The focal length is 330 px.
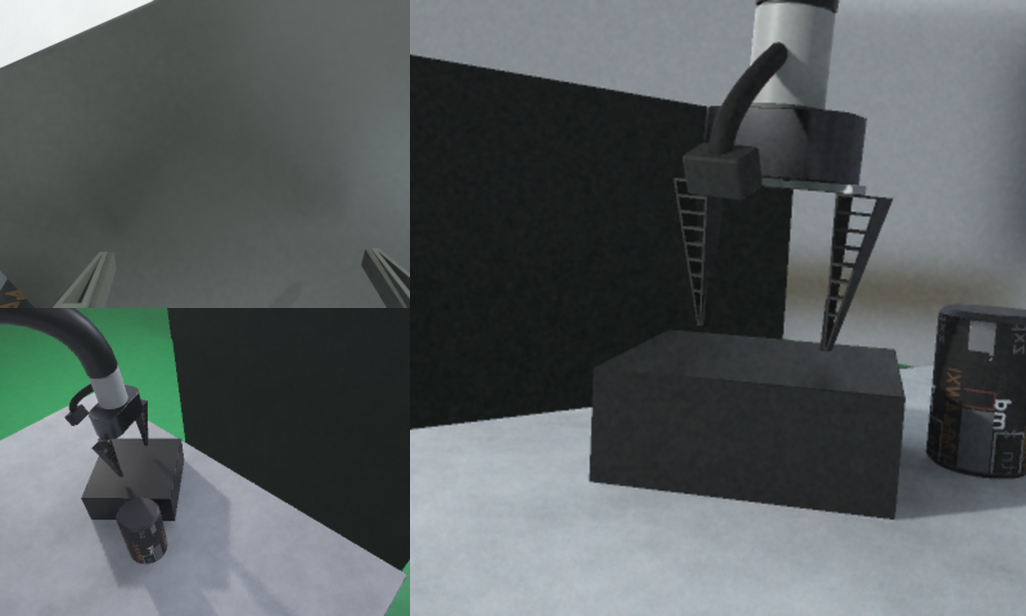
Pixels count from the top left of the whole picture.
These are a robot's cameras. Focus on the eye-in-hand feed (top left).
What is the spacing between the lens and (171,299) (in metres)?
0.147

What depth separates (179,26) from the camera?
98mm

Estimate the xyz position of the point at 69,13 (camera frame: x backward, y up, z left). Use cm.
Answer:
(-15.8, 6.6, 6.4)

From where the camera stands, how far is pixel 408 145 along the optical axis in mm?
121

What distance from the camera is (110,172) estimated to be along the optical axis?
11.8cm

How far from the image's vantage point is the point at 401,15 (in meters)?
0.101

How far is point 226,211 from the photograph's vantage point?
12.8 cm

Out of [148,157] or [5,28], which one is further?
[5,28]

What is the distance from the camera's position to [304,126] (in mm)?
115

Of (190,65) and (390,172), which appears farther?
(390,172)

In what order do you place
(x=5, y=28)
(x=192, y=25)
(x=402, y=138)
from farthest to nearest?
(x=5, y=28) > (x=402, y=138) > (x=192, y=25)

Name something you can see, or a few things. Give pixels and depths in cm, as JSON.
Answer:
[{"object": "box", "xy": [211, 154], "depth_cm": 11.7}]

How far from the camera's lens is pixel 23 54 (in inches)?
6.49

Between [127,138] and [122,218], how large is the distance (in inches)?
1.32

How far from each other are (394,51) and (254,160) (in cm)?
5.6

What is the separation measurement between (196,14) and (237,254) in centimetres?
9.3

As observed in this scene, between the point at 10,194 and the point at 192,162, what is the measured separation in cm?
6.5

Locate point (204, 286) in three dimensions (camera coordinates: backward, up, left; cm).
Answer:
(-14.5, -5.7, 0.0)
